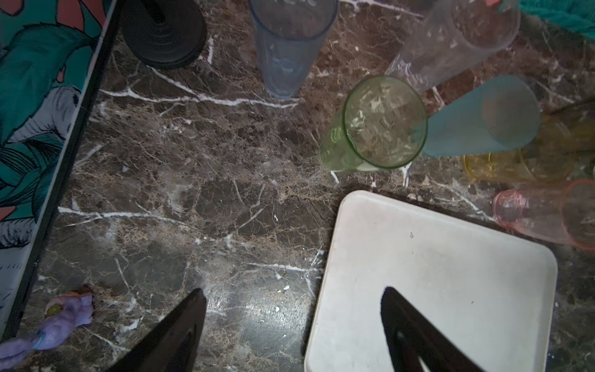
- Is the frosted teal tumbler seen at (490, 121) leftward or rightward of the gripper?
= right
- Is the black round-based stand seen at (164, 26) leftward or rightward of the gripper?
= left
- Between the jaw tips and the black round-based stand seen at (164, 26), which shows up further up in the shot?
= the black round-based stand seen at (164, 26)
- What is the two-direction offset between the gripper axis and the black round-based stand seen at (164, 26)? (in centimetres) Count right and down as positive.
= -17.8, -13.6
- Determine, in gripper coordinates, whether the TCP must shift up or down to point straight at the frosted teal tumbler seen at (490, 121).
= up
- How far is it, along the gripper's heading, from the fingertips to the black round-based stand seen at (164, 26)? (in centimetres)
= 28.8
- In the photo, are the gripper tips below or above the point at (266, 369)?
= above
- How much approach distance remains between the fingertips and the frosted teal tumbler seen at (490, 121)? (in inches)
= 6.8
